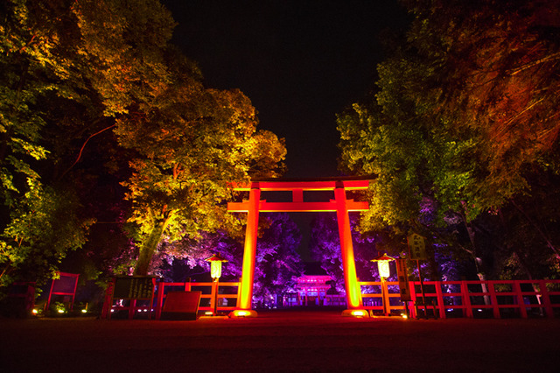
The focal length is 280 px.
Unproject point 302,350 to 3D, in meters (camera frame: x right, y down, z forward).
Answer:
(0.26, 1.91, 3.28)

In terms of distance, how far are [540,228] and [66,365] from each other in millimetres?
13288

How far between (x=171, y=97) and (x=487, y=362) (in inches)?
370

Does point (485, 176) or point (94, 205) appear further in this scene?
point (94, 205)

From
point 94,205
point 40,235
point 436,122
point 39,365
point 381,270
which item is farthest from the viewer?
point 94,205

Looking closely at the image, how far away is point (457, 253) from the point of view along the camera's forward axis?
468 inches

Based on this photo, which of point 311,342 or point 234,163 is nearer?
point 311,342

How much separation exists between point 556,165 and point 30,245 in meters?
14.4

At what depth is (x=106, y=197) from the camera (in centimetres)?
1321

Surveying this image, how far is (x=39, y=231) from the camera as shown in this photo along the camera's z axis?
8.23 metres

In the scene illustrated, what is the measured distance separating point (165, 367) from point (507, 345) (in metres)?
4.05

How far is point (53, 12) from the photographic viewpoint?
23.5 ft

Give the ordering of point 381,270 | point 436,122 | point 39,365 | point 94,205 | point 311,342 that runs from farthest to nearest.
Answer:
point 94,205, point 381,270, point 436,122, point 311,342, point 39,365

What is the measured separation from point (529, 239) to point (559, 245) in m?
0.77

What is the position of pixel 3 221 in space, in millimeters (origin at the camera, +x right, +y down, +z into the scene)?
(-9002, 1127, 9203)

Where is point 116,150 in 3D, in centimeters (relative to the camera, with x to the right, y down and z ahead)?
(-662, -147, 1145)

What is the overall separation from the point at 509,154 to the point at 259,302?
84.2 ft

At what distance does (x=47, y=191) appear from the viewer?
851 cm

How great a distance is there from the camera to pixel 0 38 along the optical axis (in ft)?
21.3

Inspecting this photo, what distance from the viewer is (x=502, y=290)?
12602 mm

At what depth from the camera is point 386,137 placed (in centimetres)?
1076

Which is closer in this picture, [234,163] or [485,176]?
[485,176]

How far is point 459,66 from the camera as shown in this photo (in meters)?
4.33
